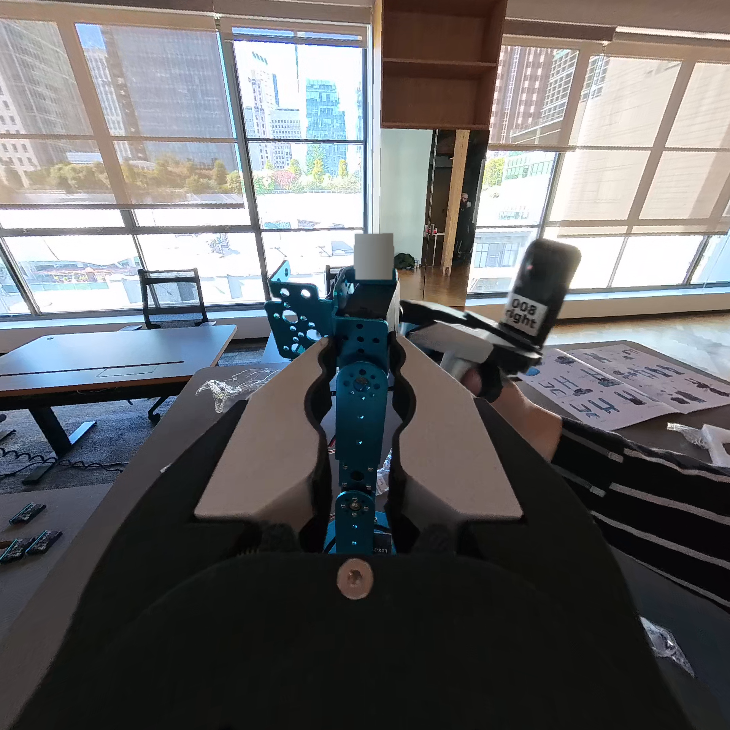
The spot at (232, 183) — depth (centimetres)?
306.3
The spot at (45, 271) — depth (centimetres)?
319.1
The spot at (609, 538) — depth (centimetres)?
27.3
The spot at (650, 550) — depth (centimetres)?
25.4
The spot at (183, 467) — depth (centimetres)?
7.4
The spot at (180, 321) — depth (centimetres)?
245.5
